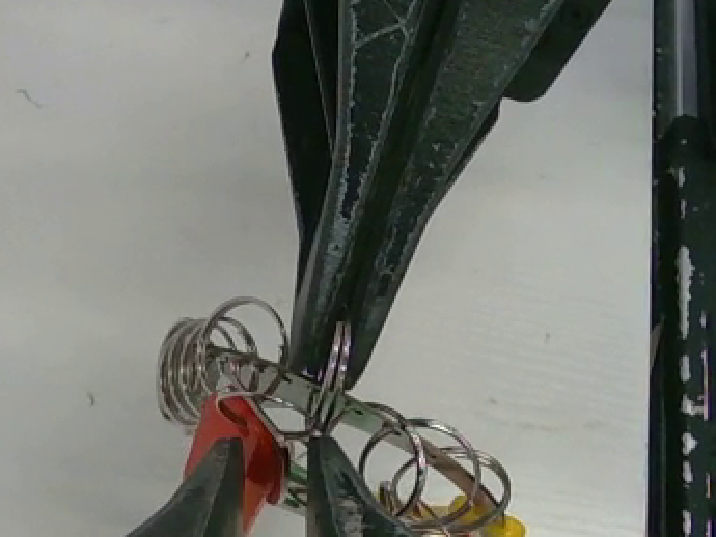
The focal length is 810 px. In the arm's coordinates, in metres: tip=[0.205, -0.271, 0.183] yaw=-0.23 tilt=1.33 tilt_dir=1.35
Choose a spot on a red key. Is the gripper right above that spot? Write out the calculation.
Red key: pixel (227, 421)
Where the gripper would land: (272, 454)
Offset right in the image ≈ -0.009 m
Offset up in the image ≈ 0.007 m
Image right, in the arm's axes = (cos(yaw), sin(yaw)) = (cos(-0.23), sin(-0.23)) = (0.974, -0.228)
Image up, in the arm's axes = (-sin(yaw), cos(yaw)) = (0.228, 0.974)
Move = offset right × image right + offset up × image up = -0.009 × (0.974, -0.228) + 0.007 × (0.228, 0.974) = (-0.007, 0.009) m
New position = tip + move = (0.205, -0.271) + (-0.007, 0.009) = (0.198, -0.262) m
Distance to move = √((-0.007)² + 0.009²) = 0.011 m
Lined up (within 0.02 m)? 0.011 < 0.02, so yes
